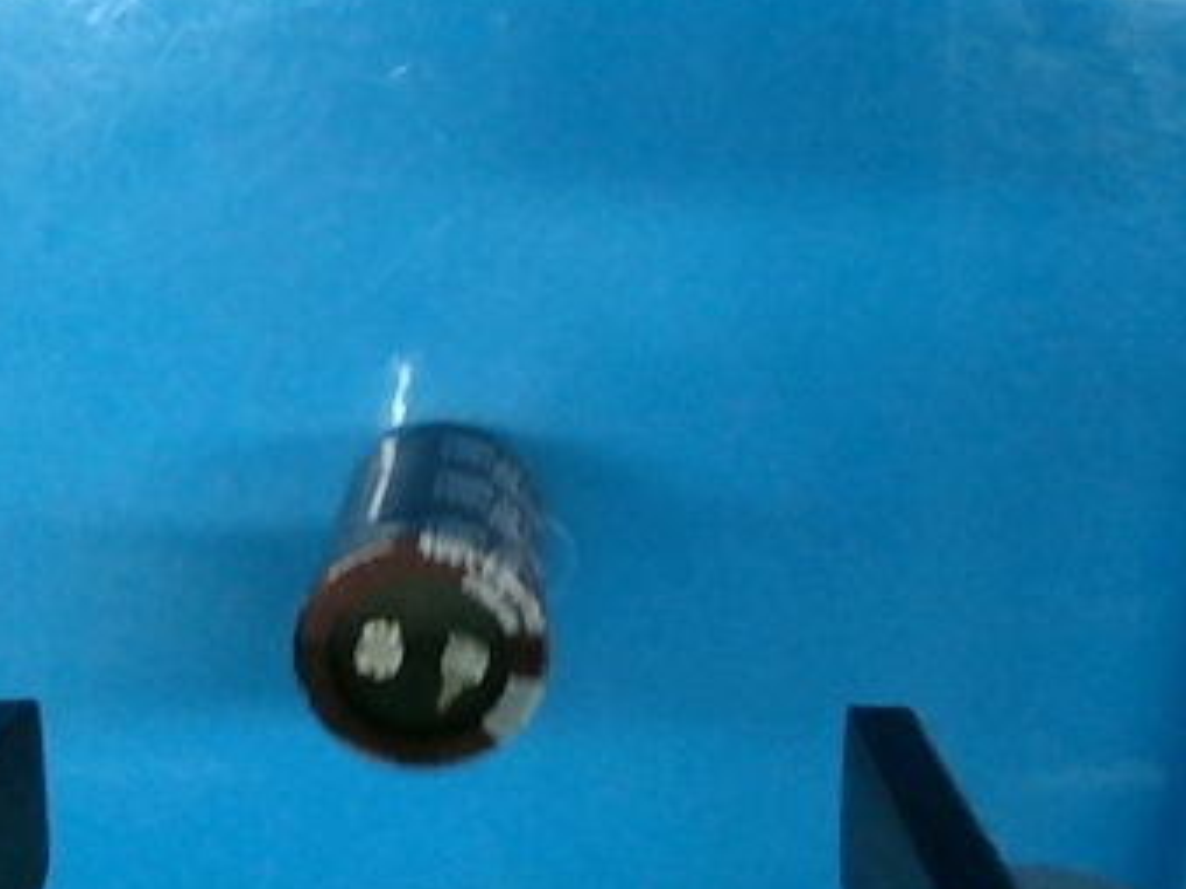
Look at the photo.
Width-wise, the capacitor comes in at 1.1 in.
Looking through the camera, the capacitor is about 6.3 in away.
